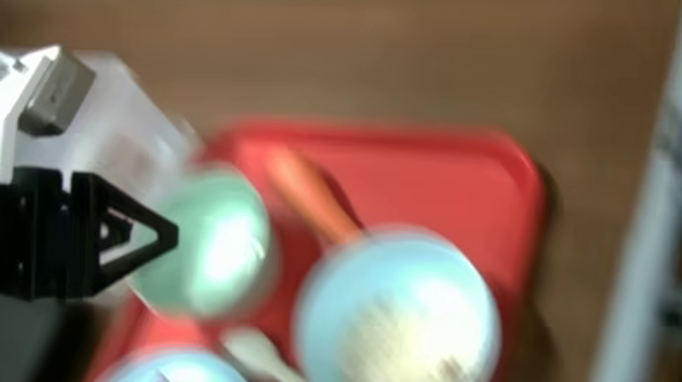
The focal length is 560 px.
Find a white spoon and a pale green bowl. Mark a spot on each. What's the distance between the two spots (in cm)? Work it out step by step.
White spoon: pixel (248, 344), depth ≈ 40.8 cm
Pale green bowl: pixel (210, 279), depth ≈ 43.9 cm
Offset in the image plane ≈ 5.8 cm
Depth offset = 43.9 - 40.8 = 3.1 cm
Straight-line distance = √(offset in the image plane² + depth offset²) = √(5.8² + 3.1²) = 6.6 cm
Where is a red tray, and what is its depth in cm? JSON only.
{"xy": [452, 182], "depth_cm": 40.9}
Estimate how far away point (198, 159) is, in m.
0.510
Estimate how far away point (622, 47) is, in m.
0.403
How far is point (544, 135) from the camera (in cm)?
39.9
